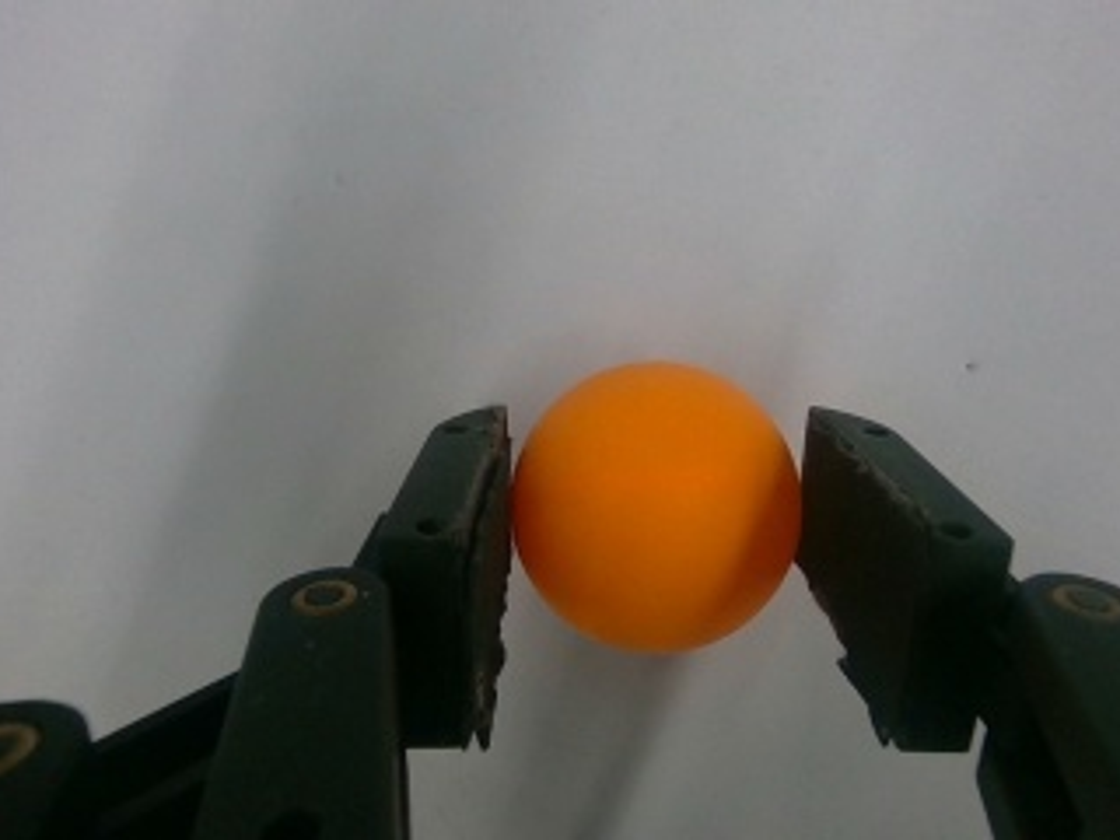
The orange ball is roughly 3.3 cm across.
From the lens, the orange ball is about 8.0 cm away.
